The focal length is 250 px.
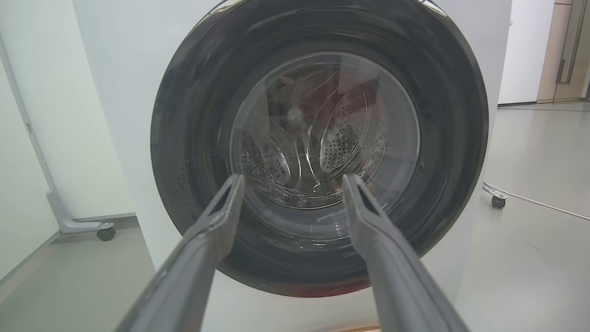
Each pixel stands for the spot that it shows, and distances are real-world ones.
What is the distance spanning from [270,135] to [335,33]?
6.64 inches

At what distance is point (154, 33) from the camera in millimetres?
303

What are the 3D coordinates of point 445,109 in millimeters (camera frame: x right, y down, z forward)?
(223, -84, 374)

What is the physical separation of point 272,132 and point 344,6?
19.4 cm

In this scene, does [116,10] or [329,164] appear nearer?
[116,10]

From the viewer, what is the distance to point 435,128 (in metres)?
0.390

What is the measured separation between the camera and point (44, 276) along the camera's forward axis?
0.754 meters

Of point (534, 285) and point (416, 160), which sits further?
point (534, 285)

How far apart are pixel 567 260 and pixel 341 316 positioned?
93.5 centimetres

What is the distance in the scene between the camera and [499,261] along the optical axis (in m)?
0.854

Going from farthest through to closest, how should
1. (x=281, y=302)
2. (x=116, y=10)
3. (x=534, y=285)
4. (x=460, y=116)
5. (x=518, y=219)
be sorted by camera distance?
(x=518, y=219) → (x=534, y=285) → (x=281, y=302) → (x=460, y=116) → (x=116, y=10)

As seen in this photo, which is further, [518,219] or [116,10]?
[518,219]

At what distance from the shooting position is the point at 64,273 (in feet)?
2.552

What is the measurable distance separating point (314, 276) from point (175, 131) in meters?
0.319

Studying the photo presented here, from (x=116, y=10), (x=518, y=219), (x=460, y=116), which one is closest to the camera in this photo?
(x=116, y=10)

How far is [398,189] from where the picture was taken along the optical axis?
444 mm

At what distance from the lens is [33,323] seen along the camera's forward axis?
59.5 centimetres

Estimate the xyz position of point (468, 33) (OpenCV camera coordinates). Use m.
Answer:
(0.240, -0.184, 0.349)

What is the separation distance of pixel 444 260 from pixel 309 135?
1.295 feet

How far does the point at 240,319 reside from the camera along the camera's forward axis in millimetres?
493

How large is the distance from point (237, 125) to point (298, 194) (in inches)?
6.55

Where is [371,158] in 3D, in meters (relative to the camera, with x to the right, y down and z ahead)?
(0.135, -0.014, 0.448)

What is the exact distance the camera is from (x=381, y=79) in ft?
1.195
